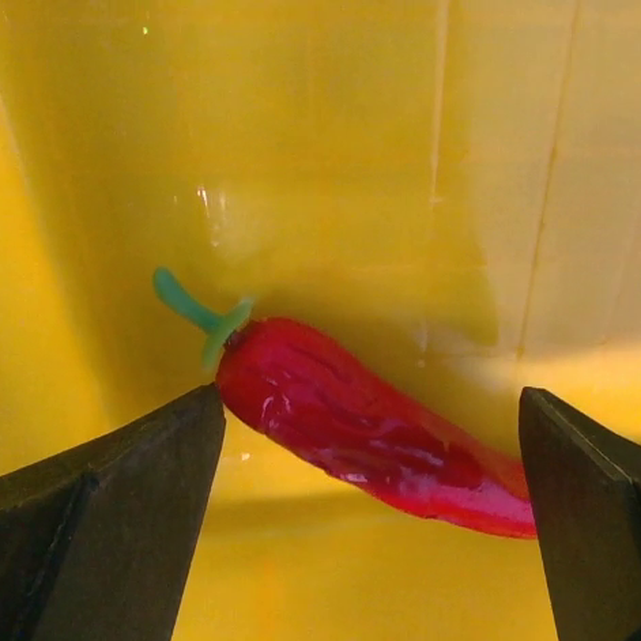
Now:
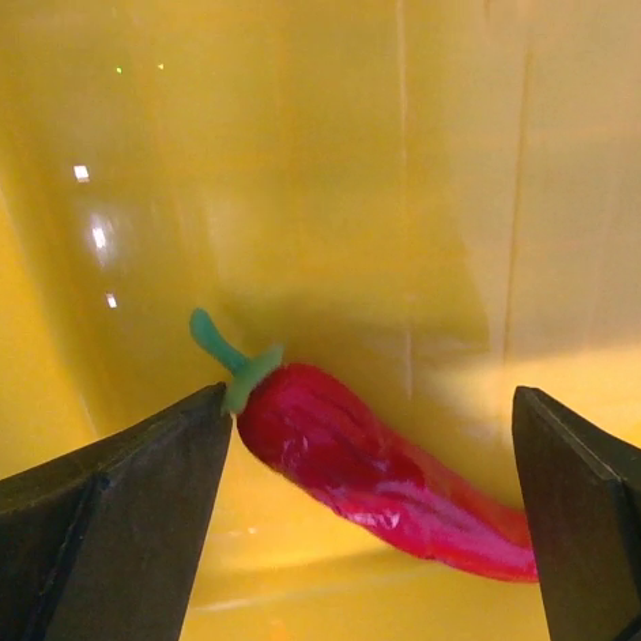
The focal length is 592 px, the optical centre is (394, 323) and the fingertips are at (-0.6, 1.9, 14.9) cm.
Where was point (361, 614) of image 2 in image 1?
[359, 554]
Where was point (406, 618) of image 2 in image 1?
[406, 561]
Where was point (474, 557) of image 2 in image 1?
[477, 515]
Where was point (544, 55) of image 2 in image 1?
out of view
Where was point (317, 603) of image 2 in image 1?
[315, 539]
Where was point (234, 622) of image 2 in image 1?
[228, 555]
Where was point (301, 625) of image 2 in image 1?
[298, 560]
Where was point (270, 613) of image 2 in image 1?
[265, 546]
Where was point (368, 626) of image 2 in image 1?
[365, 567]
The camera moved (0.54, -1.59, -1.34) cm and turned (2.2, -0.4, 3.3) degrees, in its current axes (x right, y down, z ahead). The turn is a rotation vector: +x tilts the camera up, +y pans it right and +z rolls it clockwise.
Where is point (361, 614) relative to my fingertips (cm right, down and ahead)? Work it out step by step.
Match in image 1: (359, 554)
Lens distortion: small
Corrected for the turn = (359, 554) rotated by (-2.2, 0.4, -3.3) degrees = (377, 582)
Parallax in y = 582 - 614 = -32 px
Pixels from centre = 582 - 323 = 259 px
Depth = (focal length * move down - pixels from centre * move ahead) / parallax = (592 * (-1.59) - 259 * (-1.34)) / (-32) = (-941.28 - (-347.06)) / (-32) = -594.22 / (-32) = 18.6 cm
Right of the camera = (x - centre x) * depth / focal length = (361 - 394) * 18.6 / 592 = -1.0 cm
Down from the camera = (y - centre y) * depth / focal length = (614 - 323) * 18.6 / 592 = 9.1 cm
From the fingertips = (right, down, depth) - fingertips = (-1.0, 9.1, 18.6) - (-0.6, 1.9, 14.9) = (-0.4, 7.2, 3.7) cm
Between the fingers? no
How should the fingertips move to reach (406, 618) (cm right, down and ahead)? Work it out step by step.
Match in image 1: (406, 561)
Lens distortion: small
Corrected for the turn = (406, 561) rotated by (-2.2, 0.4, -3.3) degrees = (425, 587)
Parallax in y = 587 - 618 = -31 px
Pixels from centre = 587 - 323 = 264 px
Depth = (focal length * move down - pixels from centre * move ahead) / parallax = (592 * (-1.59) - 264 * (-1.34)) / (-31) = (-941.28 - (-353.76)) / (-31) = -587.52 / (-31) = 19.0 cm
Right of the camera = (x - centre x) * depth / focal length = (406 - 394) * 19.0 / 592 = 0.4 cm
Down from the camera = (y - centre y) * depth / focal length = (618 - 323) * 19.0 / 592 = 9.5 cm
From the fingertips = (right, down, depth) - fingertips = (0.4, 9.5, 19.0) - (-0.6, 1.9, 14.9) = (1.0, 7.6, 4.1) cm
Between the fingers? no
